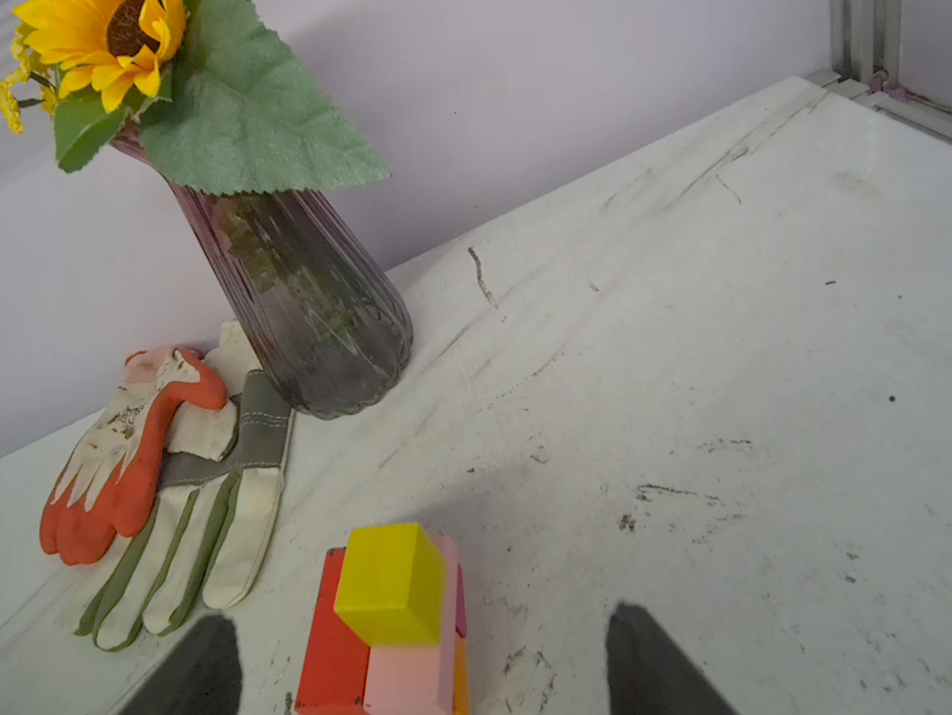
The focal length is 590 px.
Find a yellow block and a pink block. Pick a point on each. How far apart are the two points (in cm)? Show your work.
Yellow block: pixel (392, 586), depth ≈ 20.6 cm
Pink block: pixel (410, 674), depth ≈ 21.3 cm
Difference across the image ≈ 3.3 cm
Depth difference = 21.3 − 20.6 = 0.7 cm
Straight-line distance = √(difference across the image² + depth difference²) = √(3.3² + 0.7²) = 3.4 cm
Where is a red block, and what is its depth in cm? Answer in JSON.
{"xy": [333, 662], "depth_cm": 22.8}
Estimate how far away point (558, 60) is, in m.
0.449
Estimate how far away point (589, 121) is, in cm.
47.6
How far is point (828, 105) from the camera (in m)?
0.409
